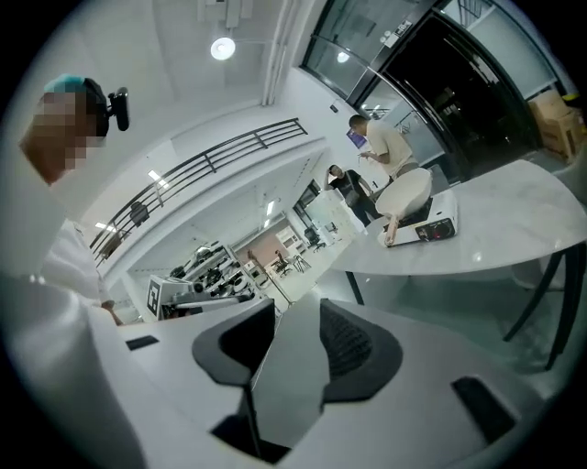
the pan seen at <407, 195> observed depth - 0.57 m
measured distance the spot at <320, 147> to the pan seen at <407, 195> - 3.37 m
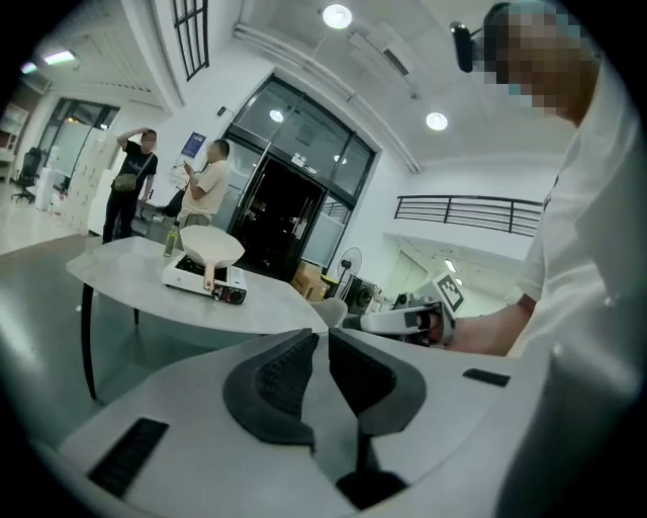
the pan seen at <210, 246> observed depth - 0.66 m
measured distance the pan seen at <210, 246> to the spot at <354, 152> - 4.58 m
